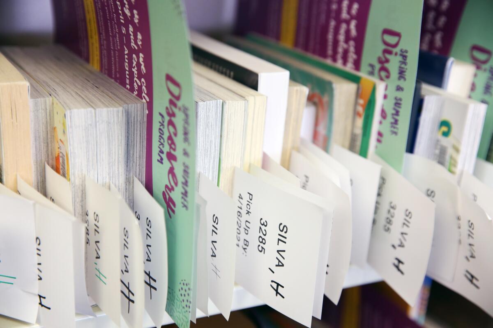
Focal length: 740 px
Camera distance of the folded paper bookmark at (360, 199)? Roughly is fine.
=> about 47 cm
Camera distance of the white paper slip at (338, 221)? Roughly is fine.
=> about 43 cm
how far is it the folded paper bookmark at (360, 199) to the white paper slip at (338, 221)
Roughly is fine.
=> about 4 cm
